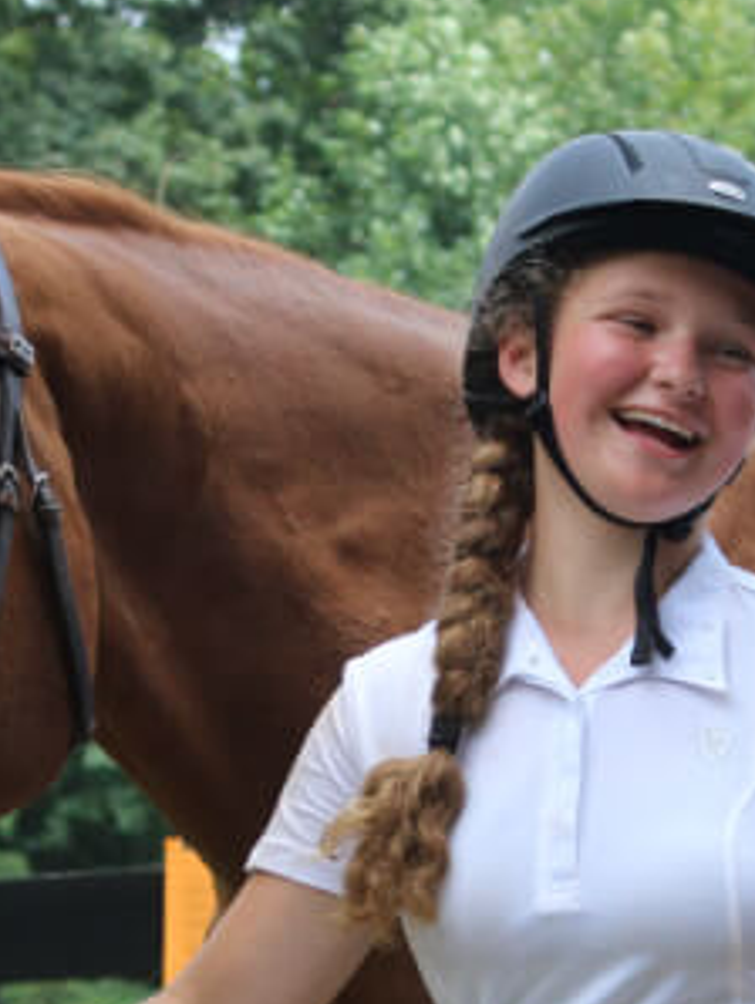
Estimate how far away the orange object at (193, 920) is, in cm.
561.7
